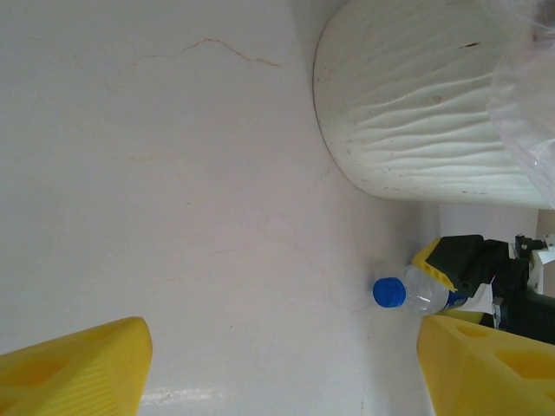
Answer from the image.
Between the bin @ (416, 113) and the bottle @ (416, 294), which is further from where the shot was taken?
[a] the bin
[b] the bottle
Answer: [b] the bottle
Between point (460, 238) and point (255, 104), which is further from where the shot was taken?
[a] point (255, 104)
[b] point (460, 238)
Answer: [b] point (460, 238)
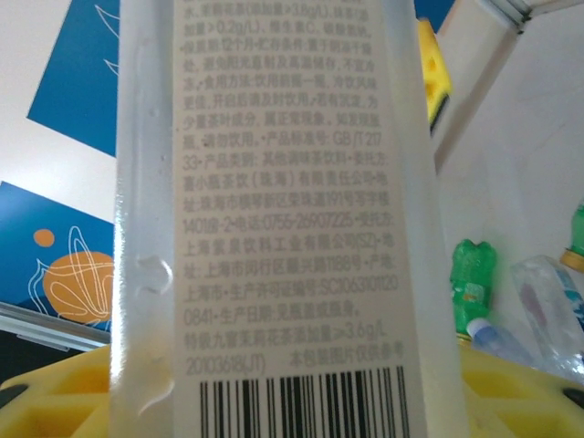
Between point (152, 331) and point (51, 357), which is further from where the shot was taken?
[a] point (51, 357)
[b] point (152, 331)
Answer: [a] point (51, 357)
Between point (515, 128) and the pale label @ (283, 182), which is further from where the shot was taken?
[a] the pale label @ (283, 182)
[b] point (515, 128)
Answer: [b] point (515, 128)
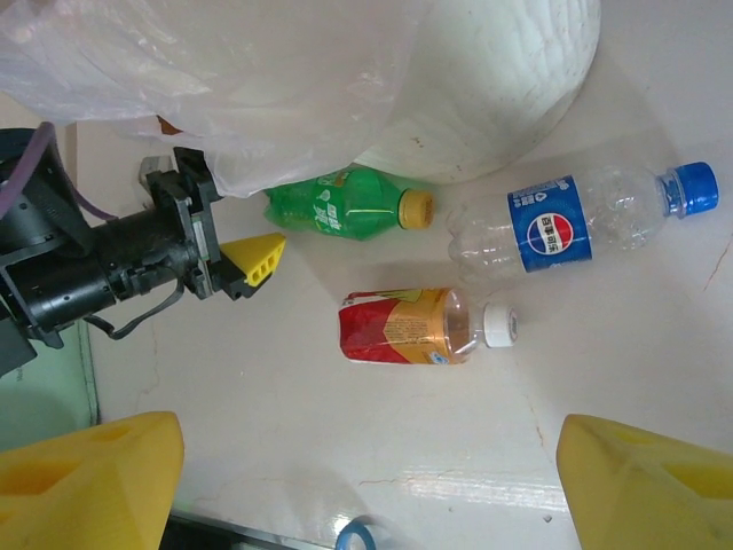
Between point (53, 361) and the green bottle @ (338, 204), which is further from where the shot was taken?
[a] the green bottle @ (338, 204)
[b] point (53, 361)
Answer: [b] point (53, 361)
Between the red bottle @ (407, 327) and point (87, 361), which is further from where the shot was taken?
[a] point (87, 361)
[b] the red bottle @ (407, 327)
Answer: [a] point (87, 361)
